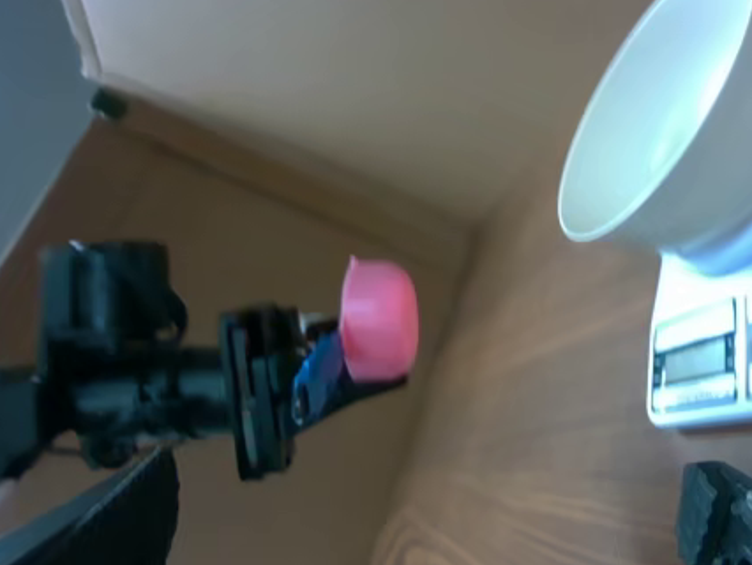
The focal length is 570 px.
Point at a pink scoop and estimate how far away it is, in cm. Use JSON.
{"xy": [378, 329], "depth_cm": 31.7}
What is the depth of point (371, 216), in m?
1.106
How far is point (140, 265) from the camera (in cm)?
36.0
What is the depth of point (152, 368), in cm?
34.6
